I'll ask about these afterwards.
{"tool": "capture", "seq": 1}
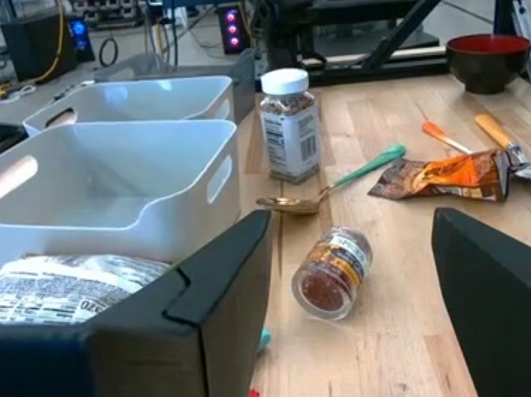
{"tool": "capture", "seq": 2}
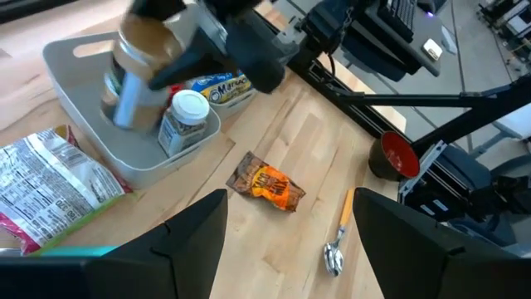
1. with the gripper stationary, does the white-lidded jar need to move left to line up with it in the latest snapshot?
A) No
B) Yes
A) No
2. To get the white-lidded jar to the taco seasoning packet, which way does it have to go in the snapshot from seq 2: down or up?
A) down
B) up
A) down
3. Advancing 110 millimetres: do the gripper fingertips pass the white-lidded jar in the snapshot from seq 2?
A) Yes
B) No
B) No
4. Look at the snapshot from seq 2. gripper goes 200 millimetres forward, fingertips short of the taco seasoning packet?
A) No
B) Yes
B) Yes
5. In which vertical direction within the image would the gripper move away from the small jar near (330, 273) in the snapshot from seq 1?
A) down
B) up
B) up
